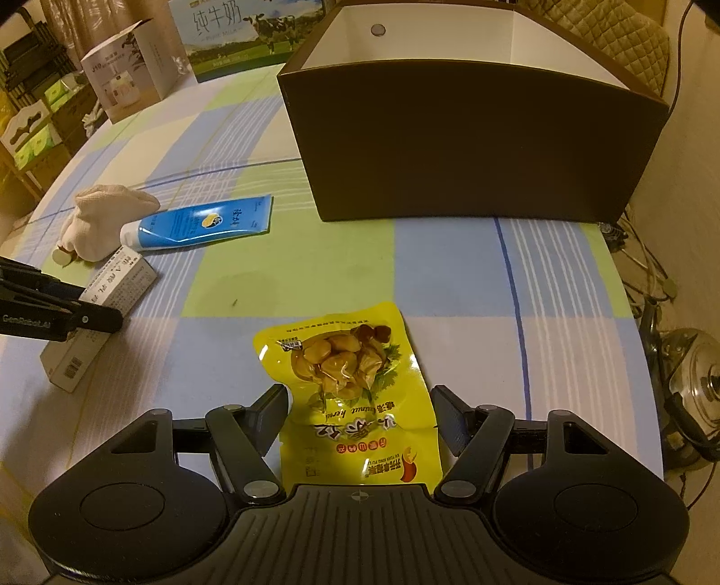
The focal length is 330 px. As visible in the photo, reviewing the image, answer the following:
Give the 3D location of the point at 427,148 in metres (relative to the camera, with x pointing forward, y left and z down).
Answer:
(0.181, -0.041, -0.097)

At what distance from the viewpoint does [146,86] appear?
1.464 feet

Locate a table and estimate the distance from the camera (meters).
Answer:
[450,269], 0.207 meters

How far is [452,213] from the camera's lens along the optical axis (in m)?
0.23

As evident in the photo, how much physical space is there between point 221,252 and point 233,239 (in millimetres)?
14

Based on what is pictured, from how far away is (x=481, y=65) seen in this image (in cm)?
12.9

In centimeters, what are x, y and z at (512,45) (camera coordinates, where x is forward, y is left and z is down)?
(33.4, -22.1, -38.4)

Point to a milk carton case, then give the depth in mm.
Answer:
(252, 32), 409 mm

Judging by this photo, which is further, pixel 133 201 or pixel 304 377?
pixel 133 201

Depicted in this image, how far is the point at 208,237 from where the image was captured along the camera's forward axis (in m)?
0.24

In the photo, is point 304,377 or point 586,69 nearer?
point 304,377

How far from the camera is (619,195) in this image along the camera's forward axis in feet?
0.61

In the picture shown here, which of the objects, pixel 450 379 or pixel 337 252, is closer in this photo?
pixel 450 379

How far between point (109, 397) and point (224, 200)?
19.6 cm

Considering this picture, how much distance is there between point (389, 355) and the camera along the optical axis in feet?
0.51

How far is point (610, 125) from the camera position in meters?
0.14

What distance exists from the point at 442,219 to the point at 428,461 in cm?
16.7

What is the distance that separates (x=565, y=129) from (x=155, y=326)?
30.2 cm

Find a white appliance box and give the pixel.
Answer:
(126, 76)

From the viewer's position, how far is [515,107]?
0.15 meters
